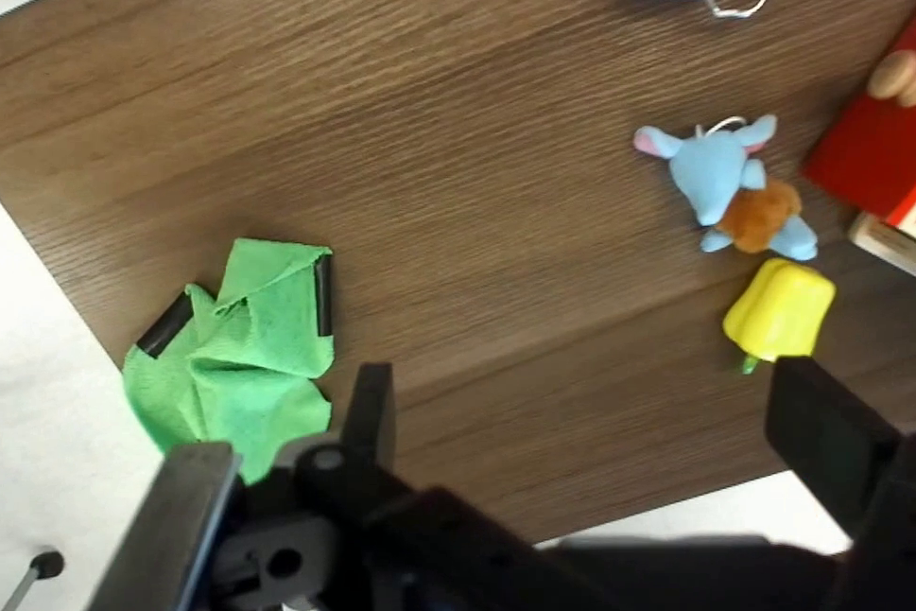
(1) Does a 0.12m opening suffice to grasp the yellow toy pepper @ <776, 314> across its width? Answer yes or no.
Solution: yes
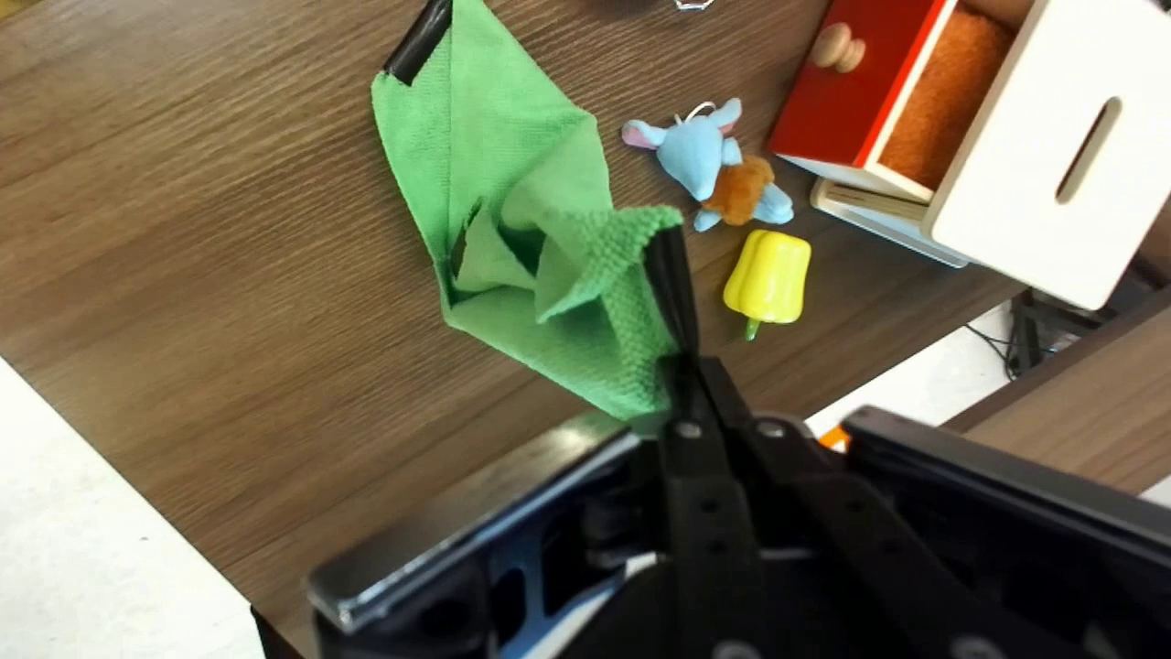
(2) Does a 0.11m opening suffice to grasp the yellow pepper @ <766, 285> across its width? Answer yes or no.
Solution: yes
